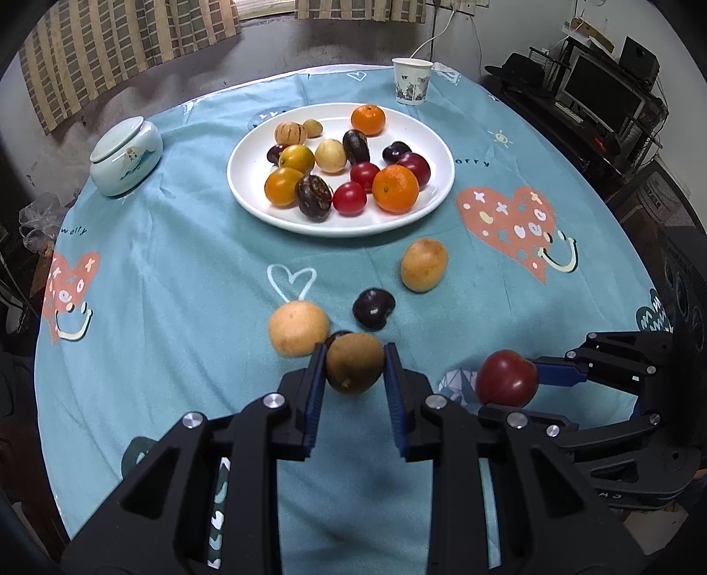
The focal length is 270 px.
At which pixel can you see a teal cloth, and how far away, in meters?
[176,248], 0.242 meters

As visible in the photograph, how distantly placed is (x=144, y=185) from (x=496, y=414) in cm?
45.8

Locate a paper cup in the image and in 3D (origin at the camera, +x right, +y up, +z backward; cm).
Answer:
(412, 80), at (9.9, 33.6, -35.8)

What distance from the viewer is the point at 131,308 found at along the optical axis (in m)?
0.205

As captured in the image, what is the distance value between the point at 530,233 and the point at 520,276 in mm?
67

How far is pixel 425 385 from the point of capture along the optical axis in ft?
0.300

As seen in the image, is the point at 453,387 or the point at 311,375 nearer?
the point at 311,375

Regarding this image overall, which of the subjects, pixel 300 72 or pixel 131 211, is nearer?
pixel 131 211

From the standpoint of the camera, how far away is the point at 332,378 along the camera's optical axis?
0.108m

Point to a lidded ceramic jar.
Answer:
(126, 155)

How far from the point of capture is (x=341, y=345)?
0.356 feet

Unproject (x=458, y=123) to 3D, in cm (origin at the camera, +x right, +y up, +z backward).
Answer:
(17.3, 25.9, -37.1)

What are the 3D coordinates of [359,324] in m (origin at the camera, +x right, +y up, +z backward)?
(0.005, -0.034, -0.211)

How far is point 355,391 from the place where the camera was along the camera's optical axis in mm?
112

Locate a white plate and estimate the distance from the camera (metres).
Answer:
[424,207], 0.233 metres

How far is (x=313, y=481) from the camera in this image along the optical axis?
0.497 ft

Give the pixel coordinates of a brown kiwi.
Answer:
(355, 362)

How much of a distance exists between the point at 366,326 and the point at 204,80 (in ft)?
3.526

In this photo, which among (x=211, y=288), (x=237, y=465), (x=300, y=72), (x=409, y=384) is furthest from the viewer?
(x=300, y=72)

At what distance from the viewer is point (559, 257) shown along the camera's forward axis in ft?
0.831

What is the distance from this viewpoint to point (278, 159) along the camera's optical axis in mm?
283

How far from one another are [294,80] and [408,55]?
0.760 meters
